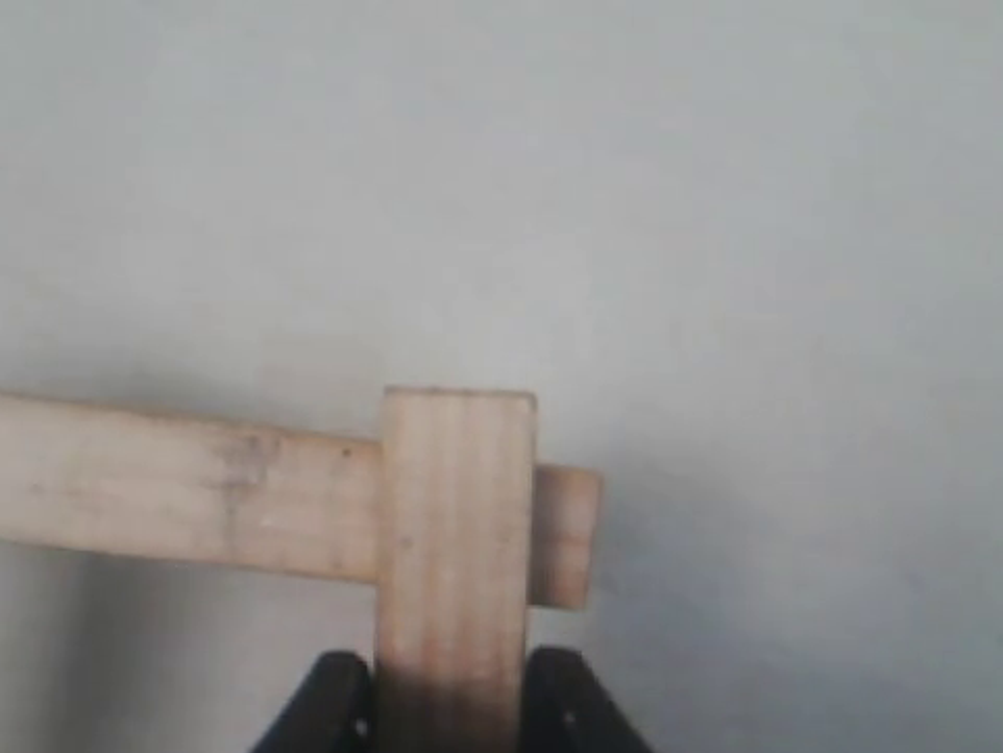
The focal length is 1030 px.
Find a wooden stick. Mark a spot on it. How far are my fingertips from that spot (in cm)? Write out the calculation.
Where the fingertips would meet: pixel (451, 733), depth ≈ 12.0 cm
Wooden stick: pixel (455, 501), depth ≈ 10.4 cm
Ahead = object depth - fingertip depth = 10.4 - 12.0 = -1.6 cm
Right of the fingertips ≈ 0.1 cm
Down from the fingertips ≈ -2.8 cm
Straight-line distance = √(ahead² + right² + down²) = √((-1.6)² + 0.1² + (-2.8)²) = 3.2 cm
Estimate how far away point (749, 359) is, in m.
0.179
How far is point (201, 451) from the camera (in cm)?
10.7
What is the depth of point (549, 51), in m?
0.168
